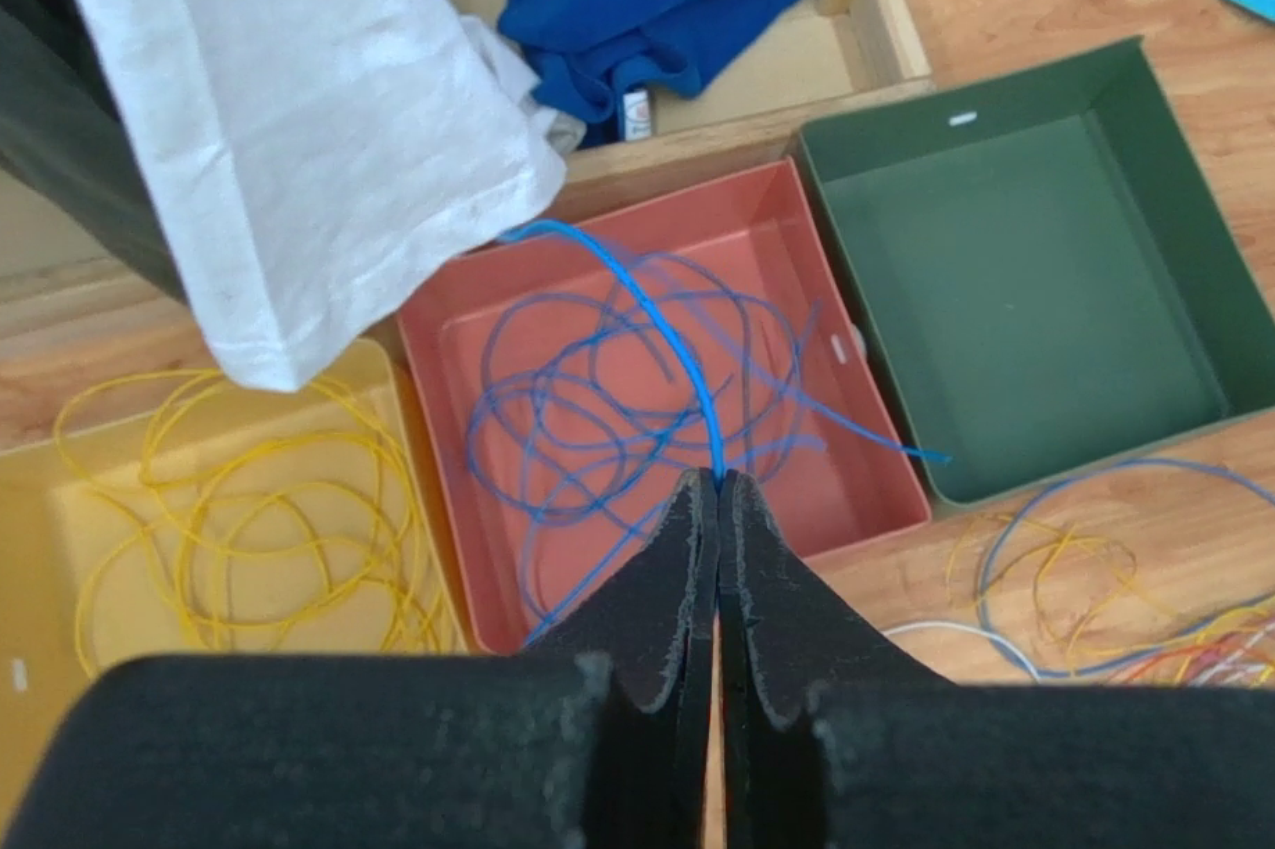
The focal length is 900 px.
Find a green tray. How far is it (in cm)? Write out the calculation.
Location: (1073, 332)
Opposite edges: (988, 82), (1113, 457)
Apparent size = sqrt((1113 - 988)**2 + (457 - 82)**2) = 395 px
Real size ~ 20.0 cm
Distance = focal length * real size / apparent size = 900 * 20.0 / 395 = 45.6 cm
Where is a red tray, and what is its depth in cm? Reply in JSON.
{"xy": [844, 491], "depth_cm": 44.8}
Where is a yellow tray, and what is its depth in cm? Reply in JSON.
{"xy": [29, 529], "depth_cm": 42.1}
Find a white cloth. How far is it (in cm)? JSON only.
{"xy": [344, 154], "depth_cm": 24.5}
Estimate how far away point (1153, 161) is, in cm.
46.7
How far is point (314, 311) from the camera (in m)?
0.262
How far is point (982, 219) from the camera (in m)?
0.491
